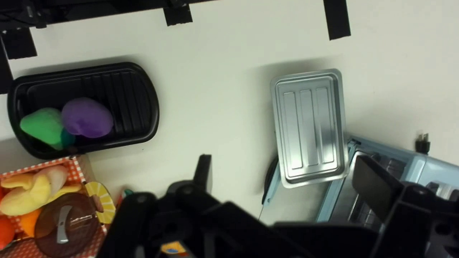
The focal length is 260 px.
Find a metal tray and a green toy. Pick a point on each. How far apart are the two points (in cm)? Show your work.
Metal tray: at (310, 125), depth ≈ 53.4 cm
Green toy: at (45, 125), depth ≈ 45.1 cm
Offset across the image ≈ 47.9 cm
Depth offset = 53.4 − 45.1 = 8.3 cm
Total distance = √(offset across the image² + depth offset²) = √(47.9² + 8.3²) = 48.6 cm
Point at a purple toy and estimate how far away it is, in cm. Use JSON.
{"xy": [86, 117], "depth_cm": 45.2}
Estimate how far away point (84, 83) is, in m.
0.49
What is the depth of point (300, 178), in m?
0.54
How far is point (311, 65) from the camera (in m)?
0.56
